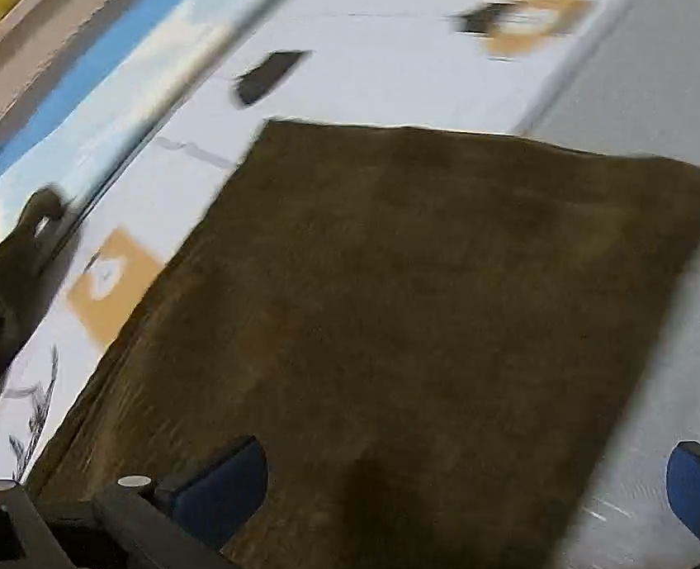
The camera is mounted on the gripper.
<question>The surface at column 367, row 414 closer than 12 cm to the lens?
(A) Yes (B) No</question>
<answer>(B) No</answer>
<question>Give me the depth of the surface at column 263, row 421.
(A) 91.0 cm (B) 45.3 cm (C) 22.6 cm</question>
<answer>(C) 22.6 cm</answer>
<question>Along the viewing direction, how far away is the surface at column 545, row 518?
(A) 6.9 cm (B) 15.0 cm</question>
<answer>(B) 15.0 cm</answer>
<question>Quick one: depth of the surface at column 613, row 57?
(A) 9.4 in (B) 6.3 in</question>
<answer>(A) 9.4 in</answer>
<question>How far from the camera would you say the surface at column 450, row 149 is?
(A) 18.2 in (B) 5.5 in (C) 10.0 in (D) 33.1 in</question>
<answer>(C) 10.0 in</answer>
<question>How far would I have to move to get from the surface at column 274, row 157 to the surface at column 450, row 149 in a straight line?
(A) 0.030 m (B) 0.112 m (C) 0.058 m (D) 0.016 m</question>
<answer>(B) 0.112 m</answer>
